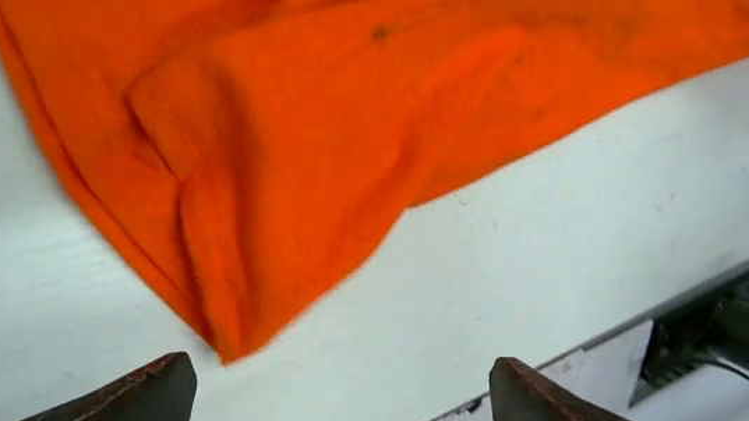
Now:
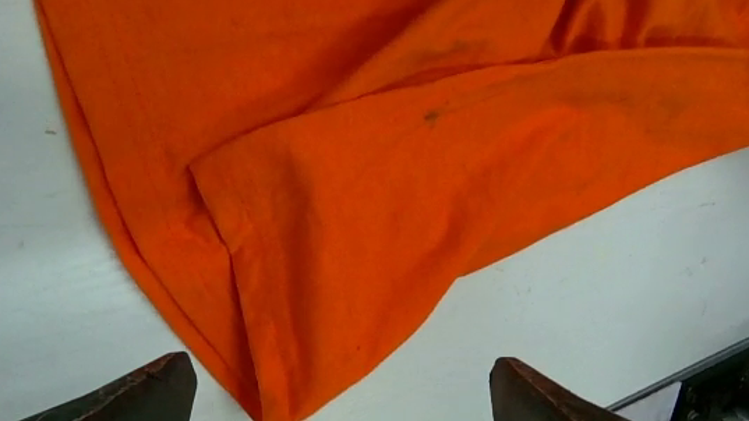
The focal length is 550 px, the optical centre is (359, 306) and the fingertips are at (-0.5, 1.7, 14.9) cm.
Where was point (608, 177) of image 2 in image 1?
[564, 105]
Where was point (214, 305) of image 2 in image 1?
[166, 236]
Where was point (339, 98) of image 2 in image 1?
[278, 12]
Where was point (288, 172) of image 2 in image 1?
[227, 93]
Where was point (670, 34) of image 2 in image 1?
out of view
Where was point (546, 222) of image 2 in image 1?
[501, 151]
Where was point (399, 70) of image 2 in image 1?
out of view
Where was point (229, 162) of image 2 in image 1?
[169, 85]
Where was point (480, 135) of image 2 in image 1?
[431, 57]
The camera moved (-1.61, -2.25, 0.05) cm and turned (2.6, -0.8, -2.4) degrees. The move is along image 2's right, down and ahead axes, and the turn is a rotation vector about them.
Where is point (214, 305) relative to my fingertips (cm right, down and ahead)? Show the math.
Match in image 1: (166, 236)
Lens distortion: small
With the camera's turn undone = (166, 236) rotated by (-2.6, 0.8, 2.4) degrees = (178, 254)
Disparity in y = 254 - 305 = -51 px
Pixels from centre = 254 - 306 = -52 px
Depth = (focal length * move down - pixels from centre * move ahead) / disparity = (550 * (-2.25) - (-52) * 0.05) / (-51) = (-1237.5 - (-2.6)) / (-51) = -1234.9 / (-51) = 24.2 cm
Right of the camera = (x - centre x) * depth / focal length = (214 - 359) * 24.2 / 550 = -6.4 cm
Down from the camera = (y - centre y) * depth / focal length = (305 - 306) * 24.2 / 550 = 0.0 cm
Offset = (right, down, depth) - fingertips = (-6.4, 0.0, 24.2) - (-0.5, 1.7, 14.9) = (-5.9, -1.7, 9.3) cm
Is that point where the fingertips would close? no
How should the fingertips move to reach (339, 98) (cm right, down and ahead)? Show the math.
Match in image 1: (278, 12)
Lens distortion: small
With the camera's turn undone = (278, 12) rotated by (-2.6, 0.8, 2.4) degrees = (299, 41)
Disparity in y = 41 - 98 = -57 px
Pixels from centre = 41 - 306 = -265 px
Depth = (focal length * move down - pixels from centre * move ahead) / disparity = (550 * (-2.25) - (-265) * 0.05) / (-57) = (-1237.5 - (-13.25)) / (-57) = -1224.25 / (-57) = 21.5 cm
Right of the camera = (x - centre x) * depth / focal length = (339 - 359) * 21.5 / 550 = -0.8 cm
Down from the camera = (y - centre y) * depth / focal length = (98 - 306) * 21.5 / 550 = -8.1 cm
Offset = (right, down, depth) - fingertips = (-0.8, -8.1, 21.5) - (-0.5, 1.7, 14.9) = (-0.3, -9.8, 6.6) cm
Is that point where the fingertips would close? no
